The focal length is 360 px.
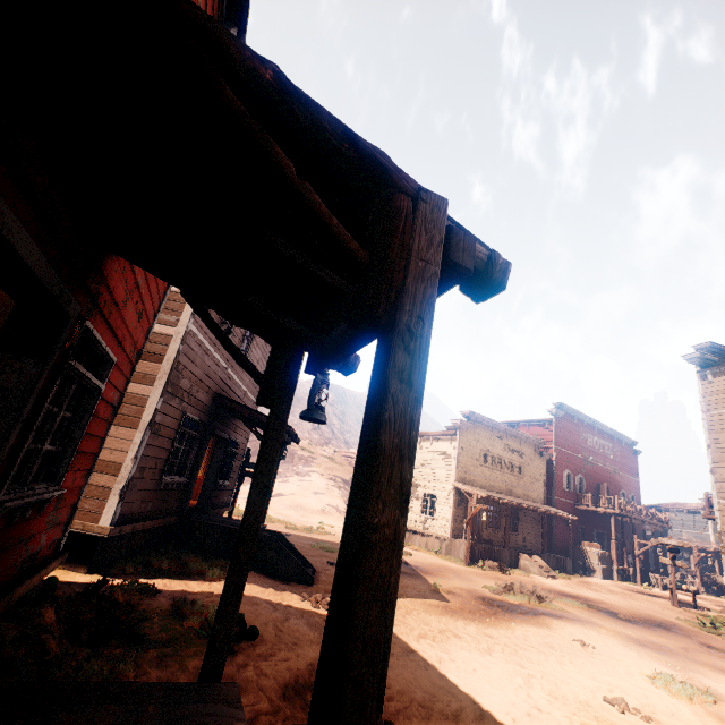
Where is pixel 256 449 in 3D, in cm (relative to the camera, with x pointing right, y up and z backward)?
(-1462, -1196, -5003)

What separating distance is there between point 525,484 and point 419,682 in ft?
80.2

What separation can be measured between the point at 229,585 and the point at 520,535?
90.0 ft

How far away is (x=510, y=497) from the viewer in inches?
918

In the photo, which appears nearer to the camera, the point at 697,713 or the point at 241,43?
the point at 241,43

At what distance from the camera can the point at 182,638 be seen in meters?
4.56

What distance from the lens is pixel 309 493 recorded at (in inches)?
1460

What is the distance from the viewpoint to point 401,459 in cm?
119

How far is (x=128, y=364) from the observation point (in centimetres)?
507

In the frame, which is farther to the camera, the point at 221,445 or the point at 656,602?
the point at 656,602

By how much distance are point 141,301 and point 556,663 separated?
971 cm

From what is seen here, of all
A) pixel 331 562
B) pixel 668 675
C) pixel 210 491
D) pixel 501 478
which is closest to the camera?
pixel 668 675

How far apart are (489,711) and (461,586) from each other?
8.99m

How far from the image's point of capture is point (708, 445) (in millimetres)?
16969

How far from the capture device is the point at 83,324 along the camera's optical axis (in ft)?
9.95

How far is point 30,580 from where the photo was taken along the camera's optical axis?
362cm

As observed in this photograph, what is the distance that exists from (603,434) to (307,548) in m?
32.9

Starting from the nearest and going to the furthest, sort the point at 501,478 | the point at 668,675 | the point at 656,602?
1. the point at 668,675
2. the point at 656,602
3. the point at 501,478

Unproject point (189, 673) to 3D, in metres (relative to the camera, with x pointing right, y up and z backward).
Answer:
(-1.83, -3.29, -3.83)

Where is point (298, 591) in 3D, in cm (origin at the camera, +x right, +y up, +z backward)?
(-147, -528, -834)

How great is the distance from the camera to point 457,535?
71.8 ft

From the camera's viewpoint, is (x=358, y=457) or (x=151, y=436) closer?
(x=358, y=457)

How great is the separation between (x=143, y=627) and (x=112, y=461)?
10.0ft
